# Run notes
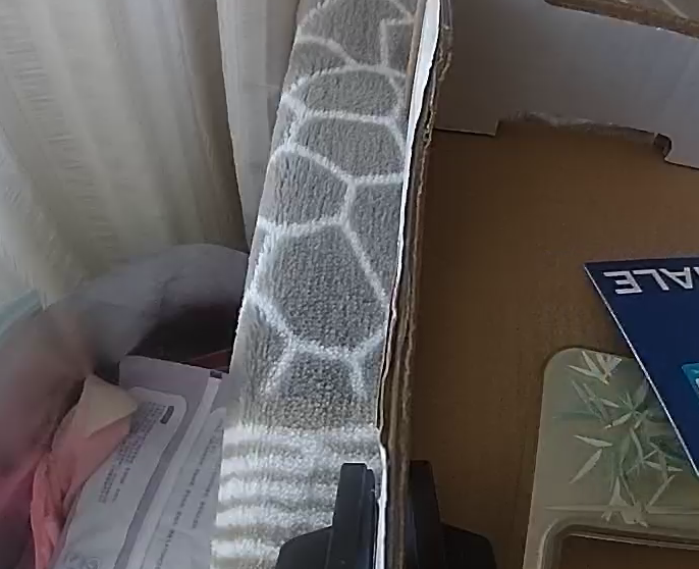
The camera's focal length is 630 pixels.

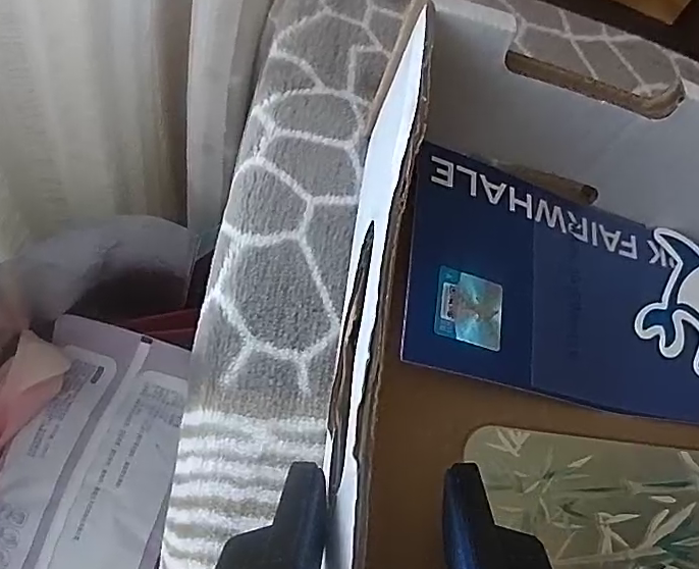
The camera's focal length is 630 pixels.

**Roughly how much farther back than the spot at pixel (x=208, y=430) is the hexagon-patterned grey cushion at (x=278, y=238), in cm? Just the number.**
2.5

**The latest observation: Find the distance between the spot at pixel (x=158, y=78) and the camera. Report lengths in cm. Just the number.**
33.3

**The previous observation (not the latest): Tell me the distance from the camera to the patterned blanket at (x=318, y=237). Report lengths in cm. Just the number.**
15.9

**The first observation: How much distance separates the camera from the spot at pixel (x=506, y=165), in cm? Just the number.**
16.6

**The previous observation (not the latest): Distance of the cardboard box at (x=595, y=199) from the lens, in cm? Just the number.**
16.3

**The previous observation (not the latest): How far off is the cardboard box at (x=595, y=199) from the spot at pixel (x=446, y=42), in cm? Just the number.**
7.6

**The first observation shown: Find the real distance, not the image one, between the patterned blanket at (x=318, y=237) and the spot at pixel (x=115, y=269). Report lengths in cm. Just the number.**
28.0

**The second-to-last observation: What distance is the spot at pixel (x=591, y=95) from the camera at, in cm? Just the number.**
15.4

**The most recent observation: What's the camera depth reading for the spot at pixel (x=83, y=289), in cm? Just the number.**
44.4

